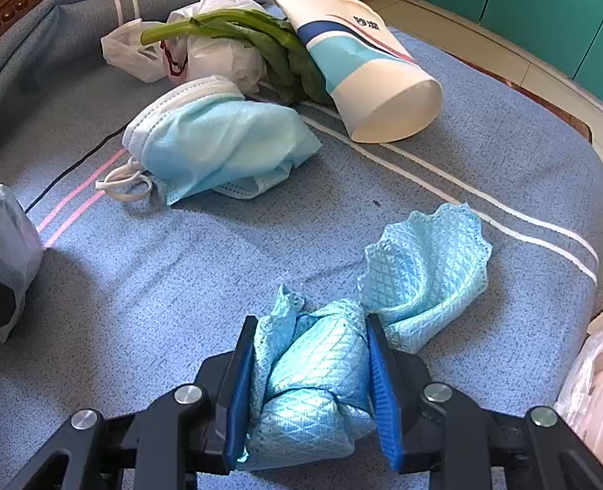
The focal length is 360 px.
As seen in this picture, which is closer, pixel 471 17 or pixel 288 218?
pixel 288 218

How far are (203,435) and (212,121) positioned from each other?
113mm

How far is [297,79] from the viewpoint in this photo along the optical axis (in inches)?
7.37

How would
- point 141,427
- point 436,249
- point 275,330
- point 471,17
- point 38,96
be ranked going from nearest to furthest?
point 141,427
point 275,330
point 436,249
point 38,96
point 471,17

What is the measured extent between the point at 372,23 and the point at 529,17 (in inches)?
50.44

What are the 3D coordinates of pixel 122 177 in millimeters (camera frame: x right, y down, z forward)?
(-90, -33, 162)

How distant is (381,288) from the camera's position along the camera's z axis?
0.445 ft

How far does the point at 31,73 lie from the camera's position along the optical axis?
0.192 metres

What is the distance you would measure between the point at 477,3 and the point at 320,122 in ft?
4.398

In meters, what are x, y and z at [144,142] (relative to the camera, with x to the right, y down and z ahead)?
(-0.065, -0.041, 0.134)

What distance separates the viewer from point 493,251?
0.148 meters

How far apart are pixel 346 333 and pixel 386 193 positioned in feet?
0.281

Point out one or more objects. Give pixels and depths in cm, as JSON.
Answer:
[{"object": "blue face mask", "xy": [220, 142], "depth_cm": 13.6}, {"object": "green vegetable stalk", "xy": [255, 31], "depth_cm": 15.6}, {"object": "tipped paper cup", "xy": [367, 72], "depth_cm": 14.2}, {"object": "white plastic bag", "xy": [197, 55], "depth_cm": 15.9}, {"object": "bunched light-blue waffle cloth", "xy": [308, 382], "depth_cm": 9.1}]

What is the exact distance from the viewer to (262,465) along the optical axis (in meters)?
0.094

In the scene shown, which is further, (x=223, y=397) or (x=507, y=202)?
(x=507, y=202)

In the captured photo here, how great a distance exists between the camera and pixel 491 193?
0.165m

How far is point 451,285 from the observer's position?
133mm

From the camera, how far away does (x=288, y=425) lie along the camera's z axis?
0.085 m
